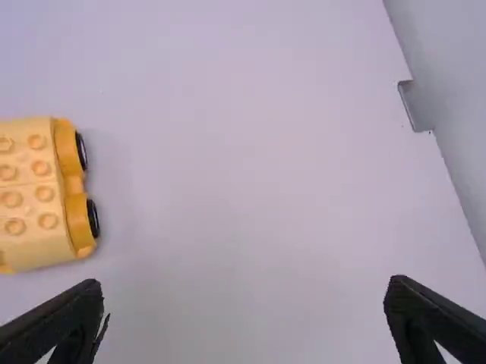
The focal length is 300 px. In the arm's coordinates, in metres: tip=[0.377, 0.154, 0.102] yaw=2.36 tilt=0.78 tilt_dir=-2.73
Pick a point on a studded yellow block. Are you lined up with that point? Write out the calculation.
Studded yellow block: pixel (46, 230)
Spot straight below the gripper: (182, 278)
Offset right in the picture ≈ -0.083 m
Offset up in the picture ≈ 0.028 m
Picture right, in the arm's axes = (cos(yaw), sin(yaw)) = (cos(2.36), sin(2.36)) = (-0.710, 0.704)
Picture up, in the arm's axes = (-sin(yaw), cos(yaw)) = (-0.704, -0.710)
Move = offset right × picture right + offset up × picture up = -0.083 × (-0.710, 0.704) + 0.028 × (-0.704, -0.710) = (0.039, -0.078) m
Target = tip + move = (0.377, 0.154) + (0.039, -0.078) = (0.416, 0.076) m
Length of the move = √(0.039² + (-0.078)²) = 0.087 m
Lined up (within 0.02 m)? 0.087 ≥ 0.02, so no
